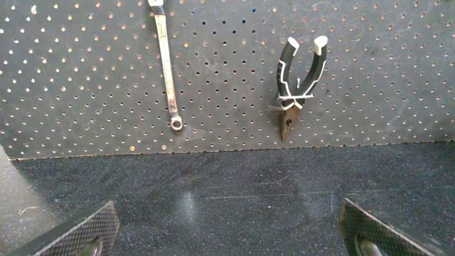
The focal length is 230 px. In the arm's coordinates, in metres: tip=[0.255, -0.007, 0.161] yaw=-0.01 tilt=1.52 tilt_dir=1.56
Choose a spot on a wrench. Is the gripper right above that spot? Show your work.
Wrench: at (168, 64)
Going straight down, the gripper lands: below the picture
Error right in the picture: about -0.088 m
Error up in the picture: about 0.244 m
Picture right, in the arm's axes = (cos(yaw), sin(yaw)) = (cos(-0.01), sin(-0.01)) = (1.000, -0.010)
Picture up, in the arm's axes = (-sin(yaw), cos(yaw)) = (0.010, 1.000)
Move = error right * picture right + error up * picture up = -0.088 * (1.000, -0.010) + 0.244 * (0.010, 1.000) = (-0.086, 0.245) m
Target = tip + move = (0.255, -0.007) + (-0.086, 0.245) = (0.169, 0.238) m
Length of the move = sqrt((-0.086)^2 + 0.245^2) = 0.260 m
Lined up (within 0.02 m)? 0.260 >= 0.02, so no
